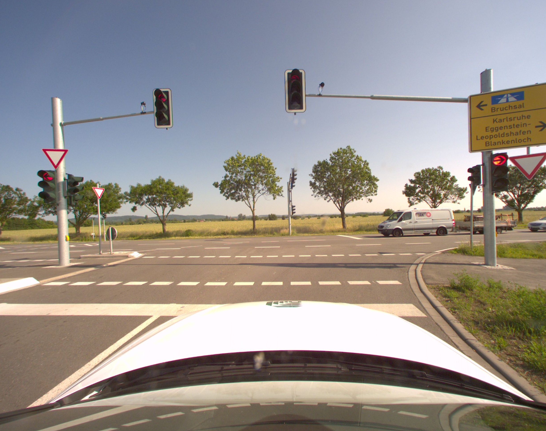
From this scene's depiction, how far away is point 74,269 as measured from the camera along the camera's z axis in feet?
23.8

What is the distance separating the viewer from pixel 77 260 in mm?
9329

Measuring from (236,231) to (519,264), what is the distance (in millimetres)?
30682

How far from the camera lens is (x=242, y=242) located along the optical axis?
16.9 metres

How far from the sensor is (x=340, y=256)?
873 centimetres

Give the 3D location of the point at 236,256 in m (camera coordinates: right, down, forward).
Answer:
(-1.57, 1.76, 9.42)

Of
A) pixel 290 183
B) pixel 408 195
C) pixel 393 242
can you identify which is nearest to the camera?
pixel 393 242

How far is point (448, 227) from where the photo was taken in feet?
56.3

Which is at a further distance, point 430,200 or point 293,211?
point 430,200

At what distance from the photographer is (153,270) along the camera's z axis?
6884 mm

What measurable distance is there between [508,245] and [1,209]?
64.4 meters

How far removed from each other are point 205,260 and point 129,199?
3009 cm

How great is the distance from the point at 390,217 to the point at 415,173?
21.2m

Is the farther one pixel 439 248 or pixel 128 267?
pixel 439 248

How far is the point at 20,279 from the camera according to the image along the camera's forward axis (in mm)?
5637

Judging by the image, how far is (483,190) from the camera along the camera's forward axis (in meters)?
34.6

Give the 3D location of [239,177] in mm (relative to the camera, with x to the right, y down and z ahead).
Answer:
(-5047, -5750, 33166)

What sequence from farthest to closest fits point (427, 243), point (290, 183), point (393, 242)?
point (290, 183) → point (393, 242) → point (427, 243)

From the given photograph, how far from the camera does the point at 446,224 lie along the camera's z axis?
56.3 ft

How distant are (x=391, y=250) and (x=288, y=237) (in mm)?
12683

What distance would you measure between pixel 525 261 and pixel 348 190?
25.3 metres

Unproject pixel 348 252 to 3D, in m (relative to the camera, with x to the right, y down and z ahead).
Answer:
(3.39, 1.66, 9.61)

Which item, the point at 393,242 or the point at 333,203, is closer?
the point at 393,242
